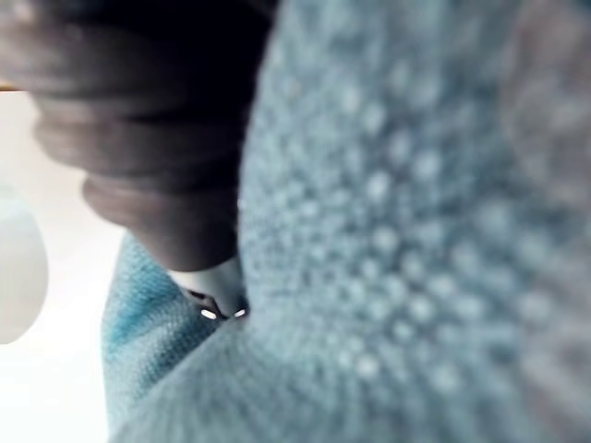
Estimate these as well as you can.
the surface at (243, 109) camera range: 6.2 centimetres
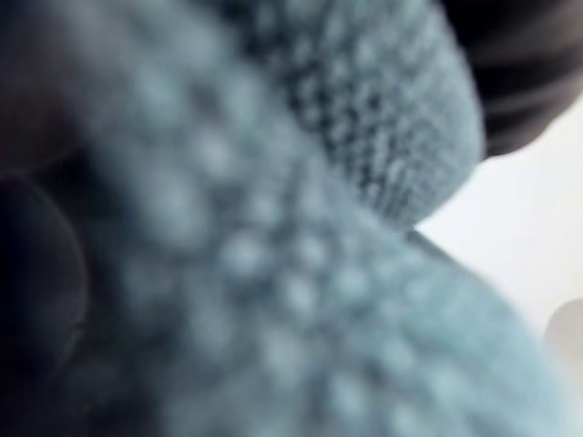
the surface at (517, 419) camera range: 7.3 centimetres
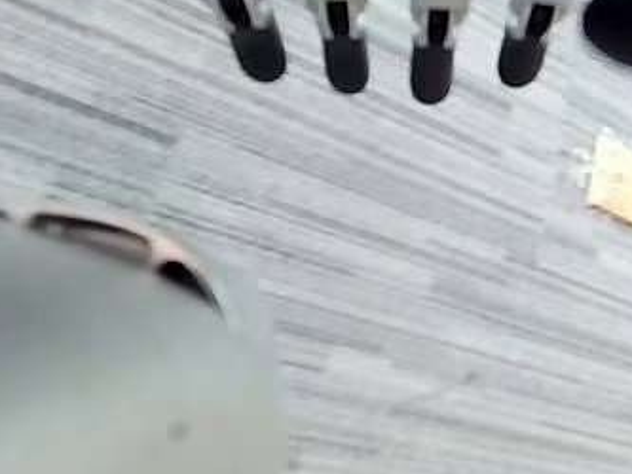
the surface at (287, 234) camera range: 63.9 centimetres
